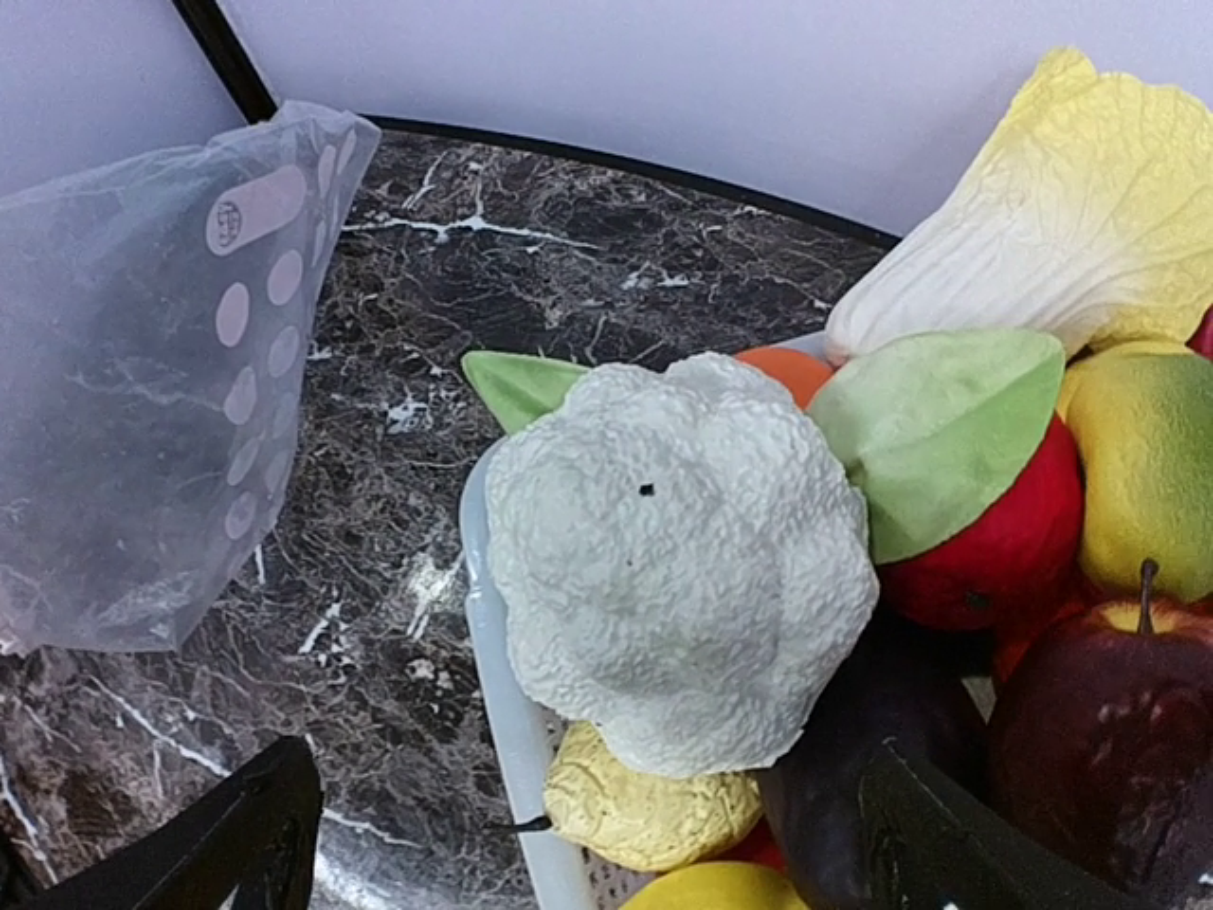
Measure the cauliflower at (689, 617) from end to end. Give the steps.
Actual span: about 10.3 cm
Opposite edges: (654, 373), (711, 771)
Span in pixels = sqrt((711 - 654)^2 + (771 - 373)^2) = 402 px
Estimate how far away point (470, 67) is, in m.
0.471
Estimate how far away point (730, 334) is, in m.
0.391
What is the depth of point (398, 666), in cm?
33.5
